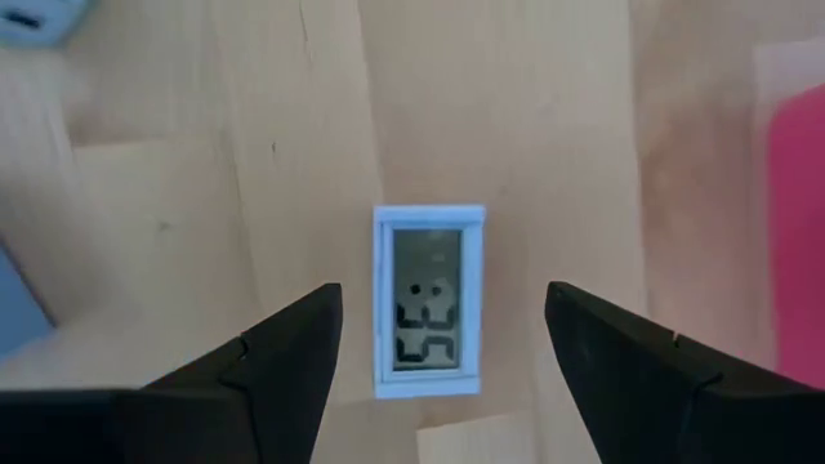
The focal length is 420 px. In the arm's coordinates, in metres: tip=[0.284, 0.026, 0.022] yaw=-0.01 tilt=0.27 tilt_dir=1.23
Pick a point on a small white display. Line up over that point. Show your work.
Small white display: pixel (429, 300)
Spot straight below the gripper: (436, 281)
Offset right in the picture ≈ -0.002 m
Offset up in the picture ≈ -0.007 m
Picture right, in the arm's axes = (cos(yaw), sin(yaw)) = (cos(-0.01), sin(-0.01)) = (1.000, -0.010)
Picture up, in the arm's axes = (-sin(yaw), cos(yaw)) = (0.010, 1.000)
Move = offset right × picture right + offset up × picture up = -0.002 × (1.000, -0.010) + (-0.007) × (0.010, 1.000) = (-0.002, -0.007) m
Goal = tip + move = (0.284, 0.026) + (-0.002, -0.007) = (0.282, 0.019) m
Length of the move = √((-0.002)² + (-0.007)²) = 0.007 m
Lined up before the move (within 0.02 m)? 0.007 < 0.02, so yes
